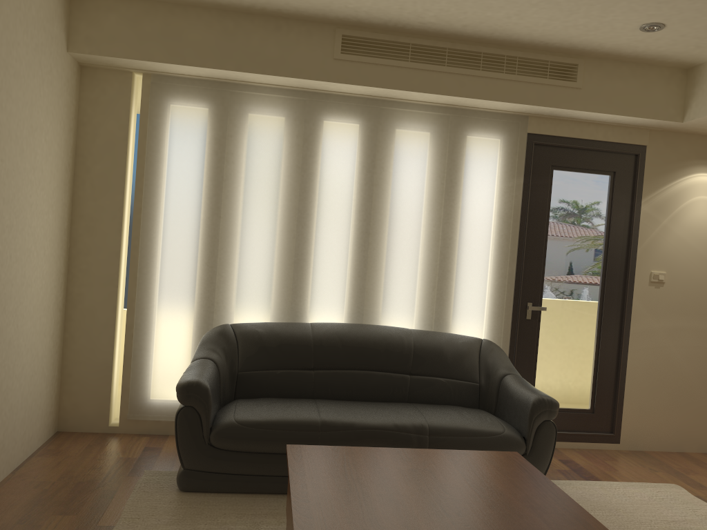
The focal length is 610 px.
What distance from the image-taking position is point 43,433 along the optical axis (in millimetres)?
4084

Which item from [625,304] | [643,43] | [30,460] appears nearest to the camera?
[30,460]

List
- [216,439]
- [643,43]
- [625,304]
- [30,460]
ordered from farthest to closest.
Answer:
1. [625,304]
2. [643,43]
3. [30,460]
4. [216,439]

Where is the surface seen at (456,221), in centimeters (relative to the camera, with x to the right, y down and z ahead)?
(79, -33, 469)

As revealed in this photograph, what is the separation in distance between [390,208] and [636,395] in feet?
8.30

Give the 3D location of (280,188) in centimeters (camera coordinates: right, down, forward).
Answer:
(-54, -56, 450)

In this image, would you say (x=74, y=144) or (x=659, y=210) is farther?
(x=659, y=210)

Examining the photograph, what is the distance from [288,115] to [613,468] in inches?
139

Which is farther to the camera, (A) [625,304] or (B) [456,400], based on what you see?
(A) [625,304]

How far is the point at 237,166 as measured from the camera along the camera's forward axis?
4.45 metres

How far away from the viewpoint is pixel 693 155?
16.3 feet

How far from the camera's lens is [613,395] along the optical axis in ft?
16.3

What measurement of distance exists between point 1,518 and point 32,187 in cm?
180

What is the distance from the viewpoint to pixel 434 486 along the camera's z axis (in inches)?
102

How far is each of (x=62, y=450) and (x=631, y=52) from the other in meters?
4.74

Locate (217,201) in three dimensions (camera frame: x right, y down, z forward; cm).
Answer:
(-98, -46, 444)

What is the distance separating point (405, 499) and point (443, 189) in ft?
8.98

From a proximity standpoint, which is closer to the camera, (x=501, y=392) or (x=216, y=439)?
(x=216, y=439)

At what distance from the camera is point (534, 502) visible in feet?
8.27

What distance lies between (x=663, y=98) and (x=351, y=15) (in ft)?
7.96

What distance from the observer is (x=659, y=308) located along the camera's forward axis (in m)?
4.97

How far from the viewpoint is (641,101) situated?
4563 millimetres

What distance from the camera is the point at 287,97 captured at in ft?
14.7
